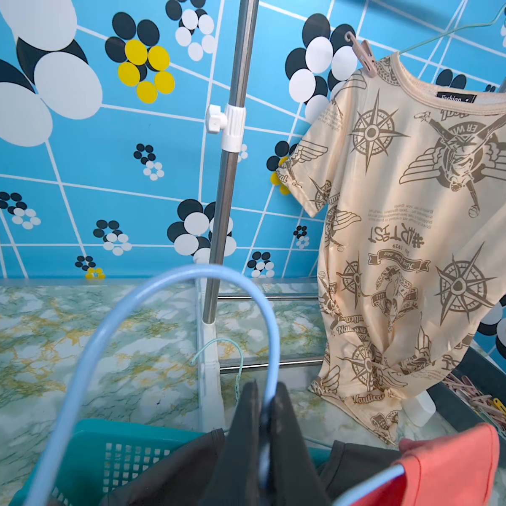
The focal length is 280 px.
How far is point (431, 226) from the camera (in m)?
0.439
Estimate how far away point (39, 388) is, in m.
0.423
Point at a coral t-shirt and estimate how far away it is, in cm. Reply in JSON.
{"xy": [480, 194], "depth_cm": 39.4}
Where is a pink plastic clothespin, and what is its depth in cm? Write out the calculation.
Location: (362, 49)
Opposite edges: (350, 31), (377, 73)
Apparent span = √((377 - 350)² + (73 - 31)²) = 50 px
Real span ≈ 7.9 cm
Depth = focal length · real span / apparent span = 280 · 7.9 / 50 = 44.2 cm
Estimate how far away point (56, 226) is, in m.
0.563
